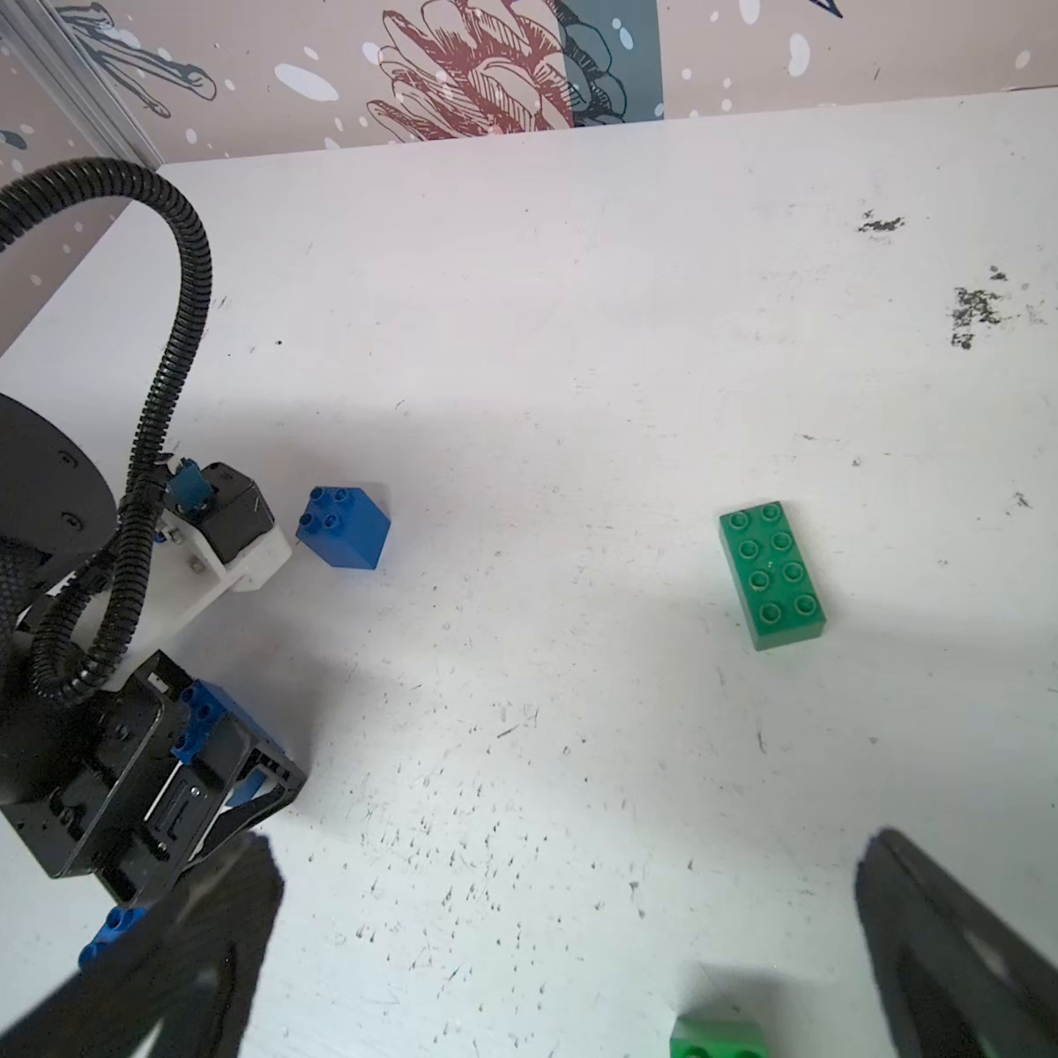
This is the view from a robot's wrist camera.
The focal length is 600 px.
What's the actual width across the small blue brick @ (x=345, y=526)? ~5 cm
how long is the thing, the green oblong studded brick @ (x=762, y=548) ~7 cm
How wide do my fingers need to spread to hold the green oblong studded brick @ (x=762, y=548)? ~3 cm
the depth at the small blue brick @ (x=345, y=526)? ~34 cm
